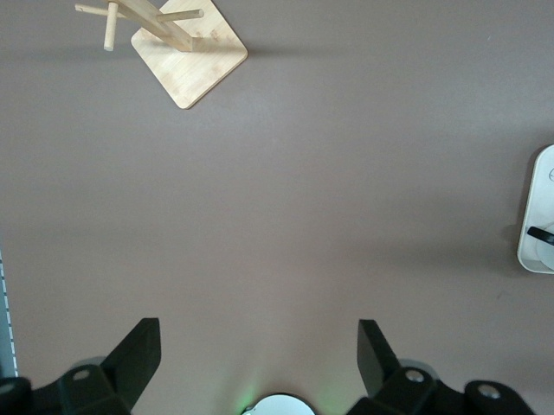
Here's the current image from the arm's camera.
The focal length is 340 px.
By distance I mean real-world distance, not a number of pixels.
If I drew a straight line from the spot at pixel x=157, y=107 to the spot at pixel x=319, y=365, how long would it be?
roughly 59.9 cm

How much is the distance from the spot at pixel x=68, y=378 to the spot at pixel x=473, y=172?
Around 62.6 cm.

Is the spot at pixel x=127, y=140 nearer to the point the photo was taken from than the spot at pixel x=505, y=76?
No.

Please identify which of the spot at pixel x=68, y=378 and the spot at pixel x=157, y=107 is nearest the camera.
Pretty sure it's the spot at pixel x=68, y=378.

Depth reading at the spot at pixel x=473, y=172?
It's 57.1 cm away.

